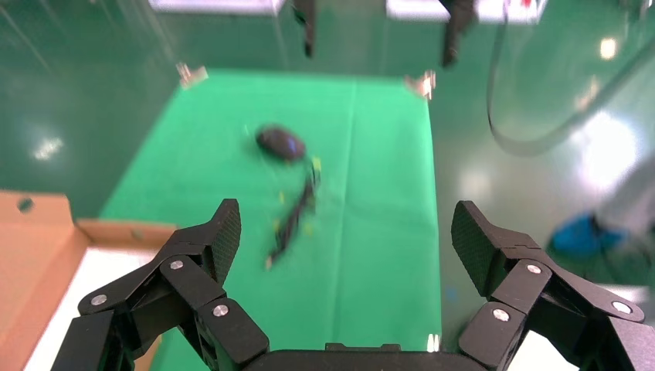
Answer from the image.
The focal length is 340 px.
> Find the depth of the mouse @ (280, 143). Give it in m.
around 0.626 m
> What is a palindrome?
A palindrome is a word or phrase that reads the same forwards and backwards.
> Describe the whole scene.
A bright green cloth is clipped at its far corners, with a dark mouse and a bundled cord lying on it. An open cardboard box sits at the left, and black gripper fingers reach in from the bottom corners. Around the cloth is a shiny dark green floor with light reflections, and part of a blue-and-grey object is at the right.
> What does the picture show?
A black two-fingered gripper is held open above a green cloth with a dark computer mouse and a bundled dark cord on it.
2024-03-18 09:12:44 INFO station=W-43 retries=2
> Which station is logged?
W-43
